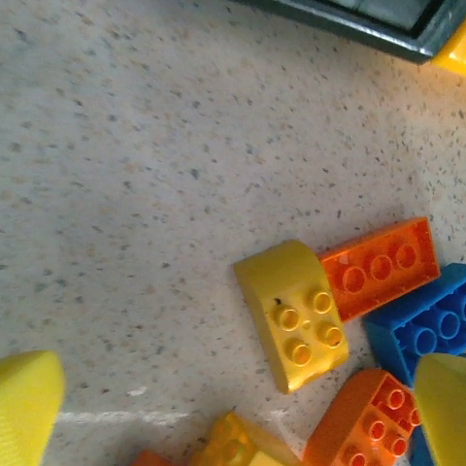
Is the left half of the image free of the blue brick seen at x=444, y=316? yes
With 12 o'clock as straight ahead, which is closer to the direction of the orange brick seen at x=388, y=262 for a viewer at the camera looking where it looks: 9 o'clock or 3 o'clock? 3 o'clock
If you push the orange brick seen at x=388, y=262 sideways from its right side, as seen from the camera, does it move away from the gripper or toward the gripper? toward the gripper
